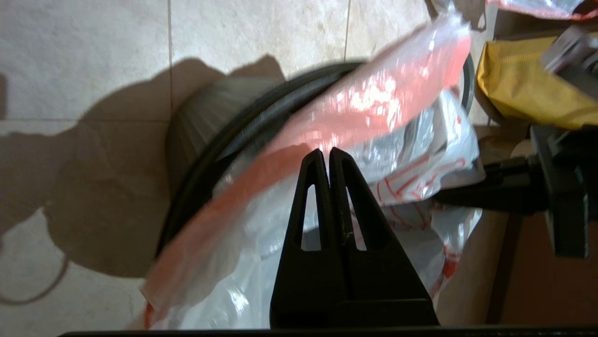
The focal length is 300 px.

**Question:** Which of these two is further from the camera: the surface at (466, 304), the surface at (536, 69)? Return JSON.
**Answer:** {"estimate": "surface at (466, 304)"}

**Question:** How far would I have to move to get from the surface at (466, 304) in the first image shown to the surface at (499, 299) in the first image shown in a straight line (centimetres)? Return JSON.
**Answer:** {"estimate_cm": 16.7}

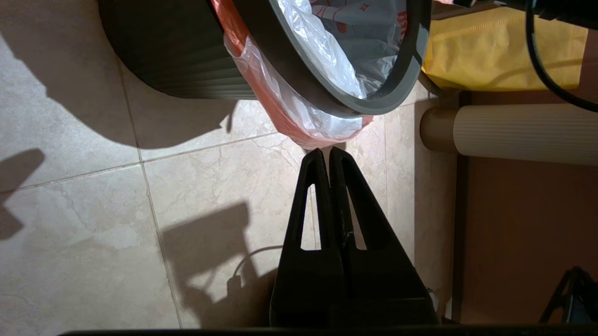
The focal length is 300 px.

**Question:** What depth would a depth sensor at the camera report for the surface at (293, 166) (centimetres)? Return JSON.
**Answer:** {"estimate_cm": 58.7}

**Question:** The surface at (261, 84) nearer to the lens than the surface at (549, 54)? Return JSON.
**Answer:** {"estimate": true}

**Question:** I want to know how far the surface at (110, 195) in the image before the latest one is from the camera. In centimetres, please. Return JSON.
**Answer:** {"estimate_cm": 40.0}

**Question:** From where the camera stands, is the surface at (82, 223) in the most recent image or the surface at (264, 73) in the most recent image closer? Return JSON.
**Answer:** {"estimate": "surface at (264, 73) in the most recent image"}

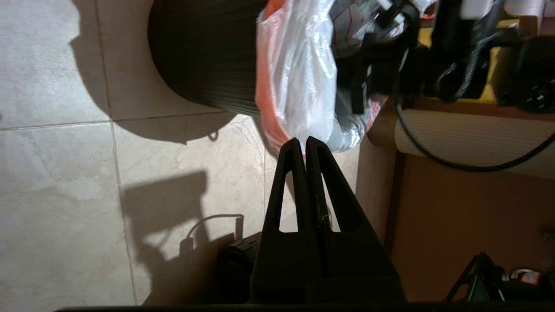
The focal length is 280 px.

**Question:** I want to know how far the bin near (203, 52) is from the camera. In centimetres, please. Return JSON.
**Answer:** {"estimate_cm": 32.7}

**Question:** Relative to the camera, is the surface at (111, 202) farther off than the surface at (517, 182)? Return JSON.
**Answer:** {"estimate": false}

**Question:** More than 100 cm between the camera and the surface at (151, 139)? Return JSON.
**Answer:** {"estimate": false}

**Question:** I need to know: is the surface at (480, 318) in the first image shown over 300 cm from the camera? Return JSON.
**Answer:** {"estimate": false}

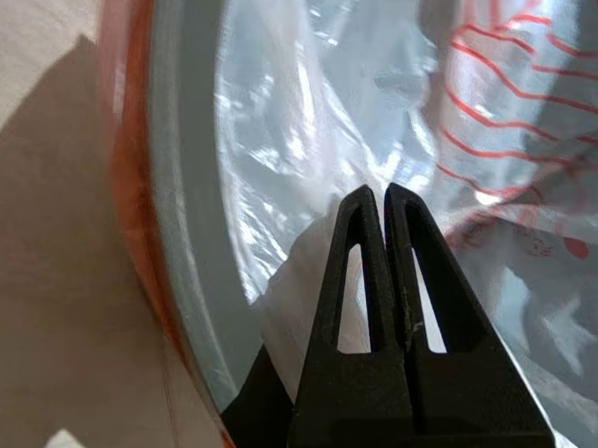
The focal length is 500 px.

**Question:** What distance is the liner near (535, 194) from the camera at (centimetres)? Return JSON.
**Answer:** {"estimate_cm": 22.7}

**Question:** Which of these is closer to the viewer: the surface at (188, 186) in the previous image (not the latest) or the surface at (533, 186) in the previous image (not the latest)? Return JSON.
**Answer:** {"estimate": "surface at (188, 186) in the previous image (not the latest)"}

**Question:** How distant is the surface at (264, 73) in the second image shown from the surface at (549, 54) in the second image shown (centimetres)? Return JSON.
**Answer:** {"estimate_cm": 84.3}

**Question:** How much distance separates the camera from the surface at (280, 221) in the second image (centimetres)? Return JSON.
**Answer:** {"estimate_cm": 57.7}

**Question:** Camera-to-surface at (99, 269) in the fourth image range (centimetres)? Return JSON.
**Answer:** {"estimate_cm": 34.3}

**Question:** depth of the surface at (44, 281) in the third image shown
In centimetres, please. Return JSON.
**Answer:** {"estimate_cm": 36.1}

